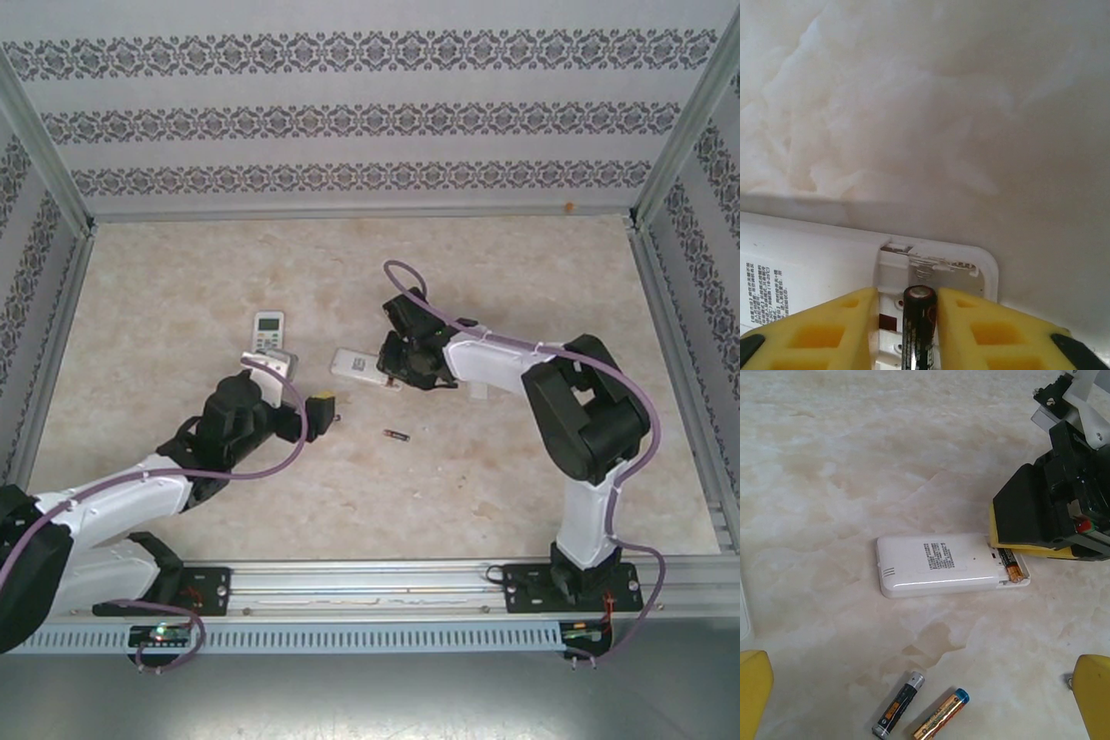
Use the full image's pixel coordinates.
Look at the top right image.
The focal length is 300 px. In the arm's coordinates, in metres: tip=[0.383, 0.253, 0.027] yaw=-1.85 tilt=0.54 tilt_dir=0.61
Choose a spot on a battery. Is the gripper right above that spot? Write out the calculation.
Battery: pixel (920, 304)
Spot straight below the gripper: (907, 303)
Gap right in the image ~ 0.005 m
Gap up in the image ~ 0.003 m
Image right, in the arm's axes = (cos(yaw), sin(yaw)) = (cos(-1.85), sin(-1.85)) = (-0.276, -0.961)
Image up, in the arm's axes = (-sin(yaw), cos(yaw)) = (0.961, -0.276)
Move = gap right * image right + gap up * image up = 0.005 * (-0.276, -0.961) + 0.003 * (0.961, -0.276) = (0.002, -0.006) m
New position = tip + move = (0.383, 0.253) + (0.002, -0.006) = (0.385, 0.247) m
Length of the move = sqrt(0.002**2 + (-0.006)**2) = 0.006 m
Lined up (within 0.02 m)? 0.006 < 0.02, so yes
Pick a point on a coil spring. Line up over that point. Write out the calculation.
Coil spring: pixel (925, 267)
Spot straight below the gripper: (907, 303)
Gap right in the image ~ 0.004 m
Gap up in the image ~ 0.011 m
Image right, in the arm's axes = (cos(yaw), sin(yaw)) = (cos(-1.85), sin(-1.85)) = (-0.276, -0.961)
Image up, in the arm's axes = (-sin(yaw), cos(yaw)) = (0.961, -0.276)
Move = gap right * image right + gap up * image up = 0.004 * (-0.276, -0.961) + 0.011 * (0.961, -0.276) = (0.009, -0.007) m
New position = tip + move = (0.383, 0.253) + (0.009, -0.007) = (0.392, 0.246) m
Length of the move = sqrt(0.009**2 + (-0.007)**2) = 0.011 m
Lined up before moving (within 0.02 m)? 0.011 < 0.02, so yes
